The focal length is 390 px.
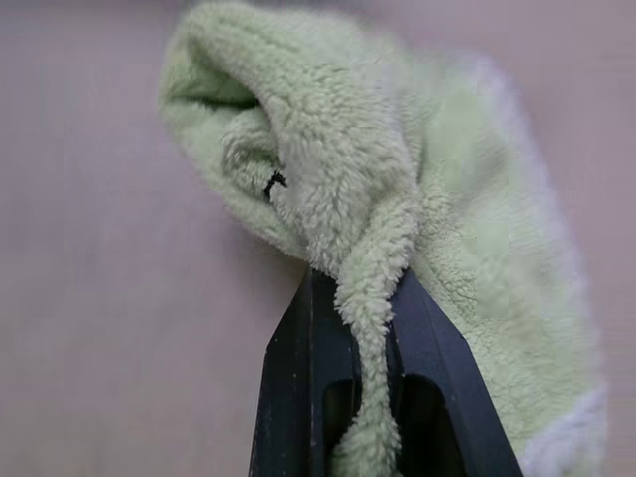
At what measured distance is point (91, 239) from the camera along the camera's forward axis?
127 mm

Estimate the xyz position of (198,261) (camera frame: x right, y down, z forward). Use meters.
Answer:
(-0.038, 0.008, 0.130)

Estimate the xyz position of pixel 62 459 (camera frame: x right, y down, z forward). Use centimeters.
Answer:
(-6.5, 5.7, 10.0)

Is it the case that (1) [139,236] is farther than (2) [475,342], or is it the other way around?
(1) [139,236]

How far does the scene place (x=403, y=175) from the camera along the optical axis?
0.069m

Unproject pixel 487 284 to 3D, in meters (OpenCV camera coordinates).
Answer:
(0.044, 0.012, 0.097)

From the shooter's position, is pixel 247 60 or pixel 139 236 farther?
pixel 139 236

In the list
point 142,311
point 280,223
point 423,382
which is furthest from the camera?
point 142,311

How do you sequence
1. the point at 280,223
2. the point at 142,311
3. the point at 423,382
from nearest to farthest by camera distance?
1. the point at 423,382
2. the point at 280,223
3. the point at 142,311

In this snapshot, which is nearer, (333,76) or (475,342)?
(333,76)

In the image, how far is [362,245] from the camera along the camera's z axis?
2.67 inches

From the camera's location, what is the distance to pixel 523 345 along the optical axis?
0.098 m

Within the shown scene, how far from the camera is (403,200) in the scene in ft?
0.228

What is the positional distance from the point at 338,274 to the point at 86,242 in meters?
0.096

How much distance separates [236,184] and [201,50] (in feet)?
0.091

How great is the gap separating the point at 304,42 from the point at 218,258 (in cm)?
7.8

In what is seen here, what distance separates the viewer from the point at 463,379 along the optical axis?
0.197 ft

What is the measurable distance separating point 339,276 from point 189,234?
3.17 inches

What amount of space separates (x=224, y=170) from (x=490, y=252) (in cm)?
6.9

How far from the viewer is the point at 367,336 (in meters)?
0.063

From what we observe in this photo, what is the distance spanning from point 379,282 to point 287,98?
0.036 metres

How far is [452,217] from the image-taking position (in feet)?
0.338

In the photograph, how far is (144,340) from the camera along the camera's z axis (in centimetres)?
11.7
